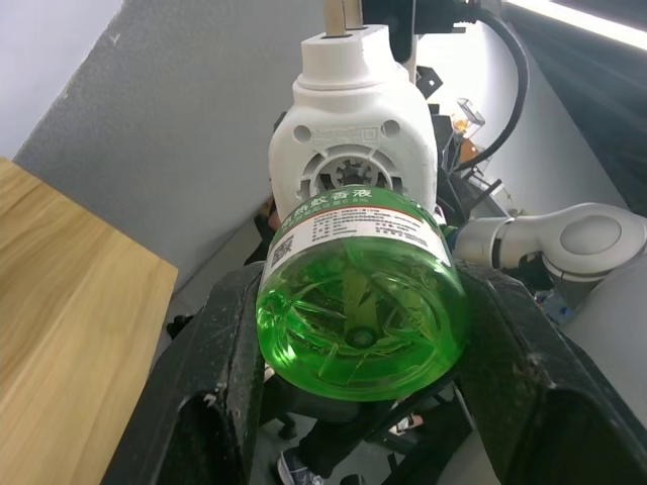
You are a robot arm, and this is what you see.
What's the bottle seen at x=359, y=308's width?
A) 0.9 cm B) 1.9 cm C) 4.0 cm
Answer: C) 4.0 cm
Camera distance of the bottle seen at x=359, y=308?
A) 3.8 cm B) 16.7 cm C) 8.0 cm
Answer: C) 8.0 cm
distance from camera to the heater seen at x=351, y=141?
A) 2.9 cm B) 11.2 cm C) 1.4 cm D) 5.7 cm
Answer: B) 11.2 cm
